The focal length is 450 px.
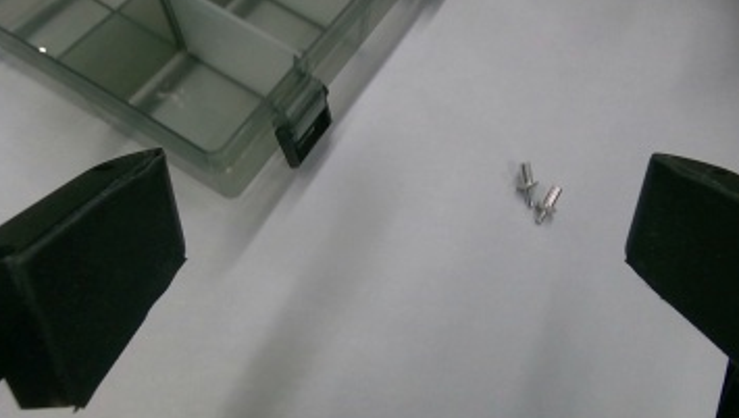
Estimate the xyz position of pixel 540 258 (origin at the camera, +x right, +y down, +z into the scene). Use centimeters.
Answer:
(7.2, 2.1, 18.9)

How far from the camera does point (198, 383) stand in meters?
0.156

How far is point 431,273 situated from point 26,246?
0.473 feet

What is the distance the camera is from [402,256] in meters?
0.182

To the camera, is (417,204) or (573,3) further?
(573,3)

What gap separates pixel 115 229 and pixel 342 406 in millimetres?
116

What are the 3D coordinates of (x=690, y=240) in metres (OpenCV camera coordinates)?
(0.054, 0.005, 0.075)

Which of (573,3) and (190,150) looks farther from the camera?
(573,3)

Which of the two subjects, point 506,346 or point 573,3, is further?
point 573,3

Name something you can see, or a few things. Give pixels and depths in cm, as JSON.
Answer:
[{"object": "screws", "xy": [546, 204], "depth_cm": 19.4}, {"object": "box", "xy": [177, 53], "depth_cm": 20.0}]

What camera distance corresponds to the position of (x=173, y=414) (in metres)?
0.151

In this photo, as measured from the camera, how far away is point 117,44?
166 mm

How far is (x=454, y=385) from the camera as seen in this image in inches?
6.54

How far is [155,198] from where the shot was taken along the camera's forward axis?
77 mm

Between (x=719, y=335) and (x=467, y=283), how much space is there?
0.113 metres

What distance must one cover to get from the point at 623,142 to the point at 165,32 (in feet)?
0.706

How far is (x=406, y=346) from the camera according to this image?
6.66 inches

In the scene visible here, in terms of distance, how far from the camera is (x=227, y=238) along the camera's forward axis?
175 millimetres
